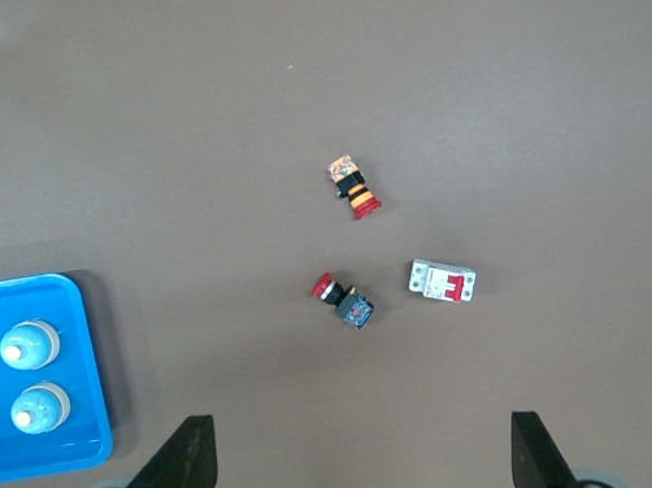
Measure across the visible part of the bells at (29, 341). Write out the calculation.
Real size ≈ 6.1 cm
Endpoints: (29, 321), (29, 369)
Size in the image = 369 − 321 = 48 px
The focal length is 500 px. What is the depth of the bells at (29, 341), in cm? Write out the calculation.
Distance from the camera = focal length × real size / size in the image = 500 × 6.1 / 48 = 63.5 cm
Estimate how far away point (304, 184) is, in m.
0.65
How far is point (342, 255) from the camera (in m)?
0.66
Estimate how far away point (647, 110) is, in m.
0.64
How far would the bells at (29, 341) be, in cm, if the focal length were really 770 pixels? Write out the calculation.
Distance from the camera = focal length × real size / size in the image = 770 × 6.1 / 48 = 97.9 cm
